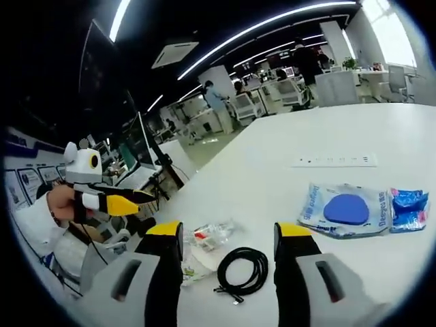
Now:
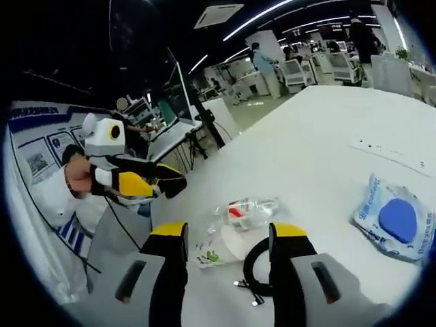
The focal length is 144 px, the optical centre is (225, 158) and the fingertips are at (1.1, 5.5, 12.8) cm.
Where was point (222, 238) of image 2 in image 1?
[194, 256]
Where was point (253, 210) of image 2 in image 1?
[213, 231]
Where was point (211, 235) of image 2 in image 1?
[184, 255]
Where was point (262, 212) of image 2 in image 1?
[221, 232]
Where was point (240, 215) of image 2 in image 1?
[204, 237]
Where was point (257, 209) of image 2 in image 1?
[216, 230]
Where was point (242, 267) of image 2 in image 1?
[215, 277]
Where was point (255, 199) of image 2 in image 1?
[214, 223]
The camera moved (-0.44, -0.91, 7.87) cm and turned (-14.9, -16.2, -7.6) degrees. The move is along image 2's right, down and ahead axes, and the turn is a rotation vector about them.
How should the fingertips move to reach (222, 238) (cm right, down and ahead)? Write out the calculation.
Match in image 1: (194, 256)
Lens distortion: too large to triangulate
Depth: about 19.6 cm
Right of the camera: about -0.4 cm
Down from the camera: about 12.2 cm
From the fingertips = (right, down, depth) - fingertips = (-0.4, 12.2, 19.6) - (1.1, 5.5, 12.8) = (-1.5, 6.7, 6.8) cm
Between the fingers? no
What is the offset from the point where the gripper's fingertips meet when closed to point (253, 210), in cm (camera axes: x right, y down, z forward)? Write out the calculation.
Match in image 1: (213, 231)
Lens distortion: too large to triangulate
Depth: about 23.6 cm
Right of the camera: about 4.8 cm
Down from the camera: about 8.9 cm
From the fingertips = (right, down, depth) - fingertips = (4.8, 8.9, 23.6) - (1.1, 5.5, 12.8) = (3.7, 3.4, 10.8) cm
Between the fingers? no
